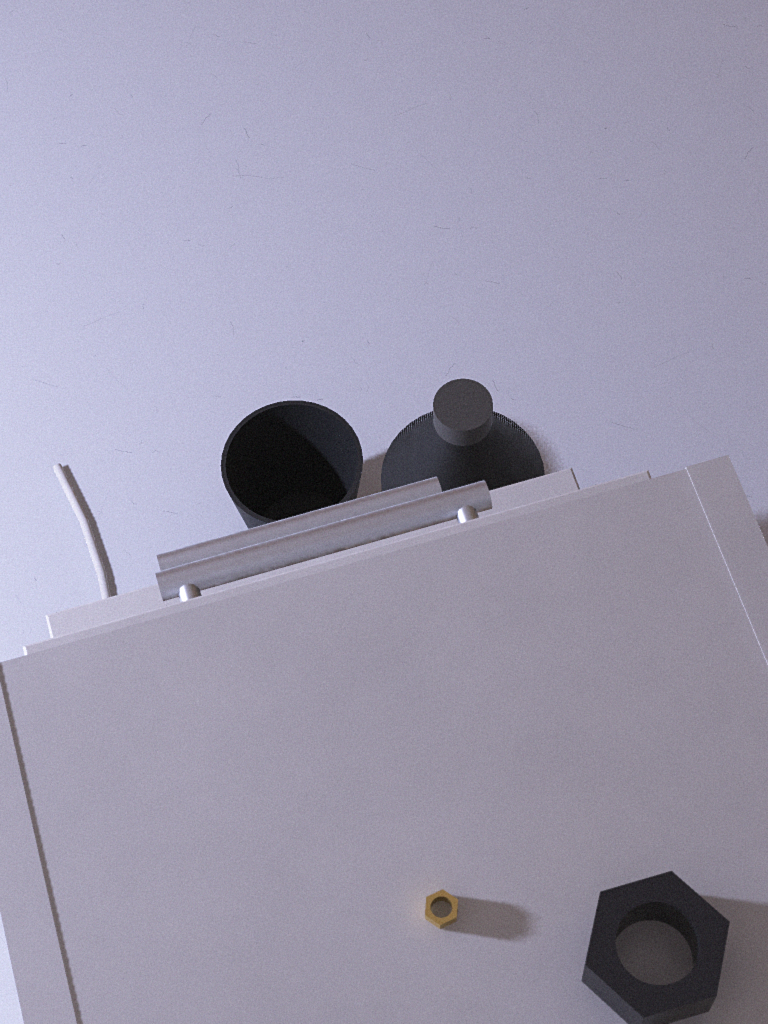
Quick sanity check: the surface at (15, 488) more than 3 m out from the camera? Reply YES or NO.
NO
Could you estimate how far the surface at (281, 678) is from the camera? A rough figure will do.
0.6 m
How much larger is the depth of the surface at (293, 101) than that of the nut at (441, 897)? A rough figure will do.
0.9 m
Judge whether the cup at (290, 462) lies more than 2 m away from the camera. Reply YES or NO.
NO
